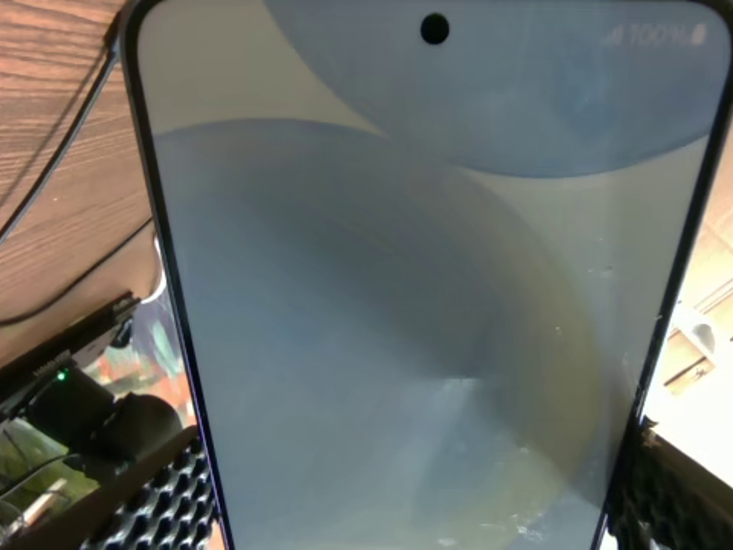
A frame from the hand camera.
> How far into the scene is pixel (539, 459), counting from the camera? A rough figure will do. Write numbers in words.
Nine centimetres.
> Tell me the distance from the camera to pixel (335, 251). A rough figure will do. Write numbers in words.
Seven centimetres.
> Which sits in front relative to the camera, pixel (552, 118) or pixel (732, 361)?
Pixel (552, 118).
> What is the direct line distance between pixel (240, 452) and pixel (335, 251)? A rough figure will do. Write numbers in words.
Four centimetres.
> What's the range from the camera to pixel (324, 64)? A rough figure will do. Write numbers in words.
Six centimetres.
> Depth comparison between pixel (629, 203) and pixel (240, 452): which is farther?
Pixel (240, 452).
> how far pixel (539, 459) from pixel (732, 361)
A rough figure will do. Write numbers in words.
One hundred six centimetres.
